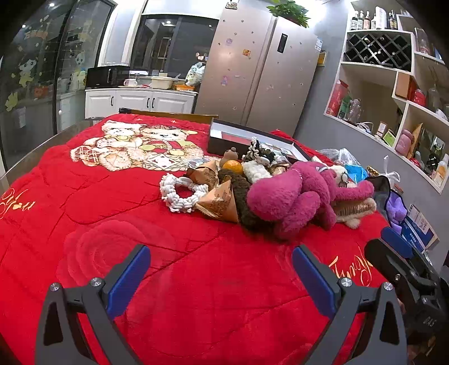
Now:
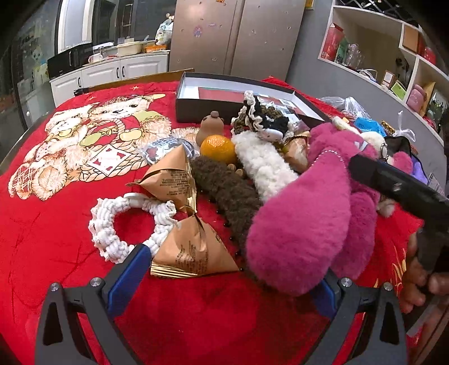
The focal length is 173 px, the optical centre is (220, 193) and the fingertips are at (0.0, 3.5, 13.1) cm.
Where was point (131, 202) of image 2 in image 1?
[183, 182]
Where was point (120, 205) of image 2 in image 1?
[178, 181]
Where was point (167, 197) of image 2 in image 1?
[204, 182]
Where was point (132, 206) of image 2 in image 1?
[183, 184]
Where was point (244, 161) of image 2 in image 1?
[247, 172]
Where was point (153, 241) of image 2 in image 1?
[196, 196]
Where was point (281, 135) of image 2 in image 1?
[269, 161]
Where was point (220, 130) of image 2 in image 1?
[235, 159]
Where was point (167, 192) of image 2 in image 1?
[206, 179]
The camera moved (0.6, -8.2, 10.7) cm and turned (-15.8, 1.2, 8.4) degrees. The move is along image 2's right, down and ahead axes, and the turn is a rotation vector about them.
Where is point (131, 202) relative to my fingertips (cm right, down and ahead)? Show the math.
Same point in image 1: (183, 182)
Lens distortion: small
Corrected for the turn = (183, 182) rotated by (15.8, -1.2, -8.4) degrees = (172, 138)
Disparity in y = 138 - 202 = -64 px
Pixels from centre = 138 - 193 = -55 px
Depth = (focal length * move down - pixels from centre * move ahead) / disparity = (173 * (-8.2) - (-55) * 10.7) / (-64) = (-1418.6 - (-588.5)) / (-64) = -830.1 / (-64) = 13.0 cm
Right of the camera ~ -7.4 cm
Down from the camera ~ 0.8 cm
From the fingertips = (right, down, depth) - fingertips = (-7.4, 0.8, 13.0) - (0.0, 3.5, 13.1) = (-7.4, -2.7, -0.1) cm
Would closing now pinch that exact spot? no
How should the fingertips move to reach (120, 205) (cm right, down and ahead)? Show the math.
Same point in image 1: (178, 181)
Lens distortion: significant, but it mostly cancels in the depth
Corrected for the turn = (178, 181) rotated by (15.8, -1.2, -8.4) degrees = (167, 138)
Disparity in y = 138 - 205 = -67 px
Pixels from centre = 138 - 193 = -55 px
Depth = (focal length * move down - pixels from centre * move ahead) / disparity = (173 * (-8.2) - (-55) * 10.7) / (-67) = (-1418.6 - (-588.5)) / (-67) = -830.1 / (-67) = 12.4 cm
Right of the camera ~ -8.2 cm
Down from the camera ~ 1.0 cm
From the fingertips = (right, down, depth) - fingertips = (-8.2, 1.0, 12.4) - (0.0, 3.5, 13.1) = (-8.2, -2.5, -0.7) cm
Would closing now pinch that exact spot? no
